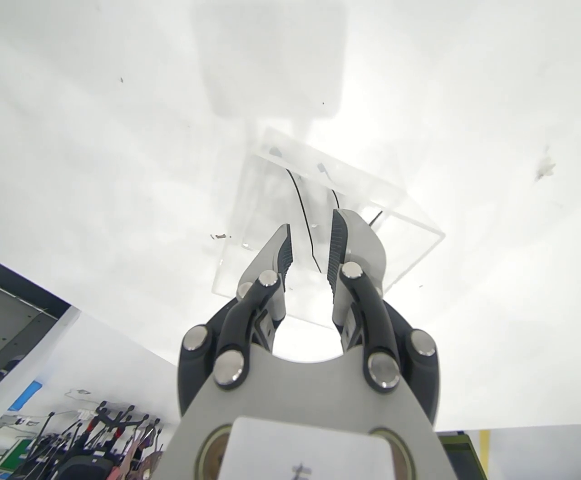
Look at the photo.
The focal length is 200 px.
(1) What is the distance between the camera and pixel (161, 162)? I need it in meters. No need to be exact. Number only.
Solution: 0.12
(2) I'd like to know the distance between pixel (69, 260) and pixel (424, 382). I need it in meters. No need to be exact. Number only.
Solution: 0.27
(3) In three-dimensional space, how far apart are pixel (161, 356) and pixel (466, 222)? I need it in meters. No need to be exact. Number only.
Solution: 0.37
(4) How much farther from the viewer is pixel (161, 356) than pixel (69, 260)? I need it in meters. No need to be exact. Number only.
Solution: 0.09
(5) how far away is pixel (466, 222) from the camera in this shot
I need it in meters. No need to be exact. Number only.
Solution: 0.14
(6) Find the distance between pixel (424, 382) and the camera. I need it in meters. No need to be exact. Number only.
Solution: 0.06
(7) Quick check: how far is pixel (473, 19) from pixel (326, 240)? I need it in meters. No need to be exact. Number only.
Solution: 0.13
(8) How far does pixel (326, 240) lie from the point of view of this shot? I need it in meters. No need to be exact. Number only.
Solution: 0.15
